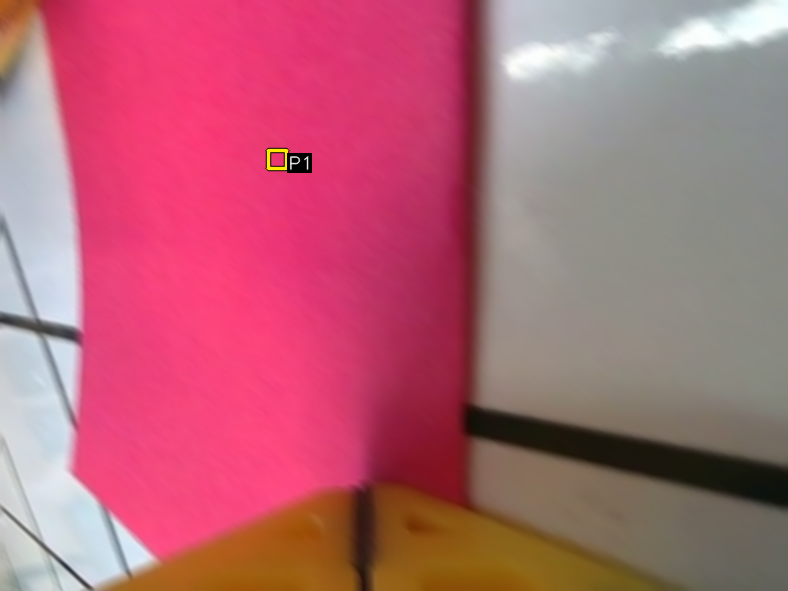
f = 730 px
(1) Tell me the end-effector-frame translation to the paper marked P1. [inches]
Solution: 0.4 in left, 1.7 in up, 0.6 in forward
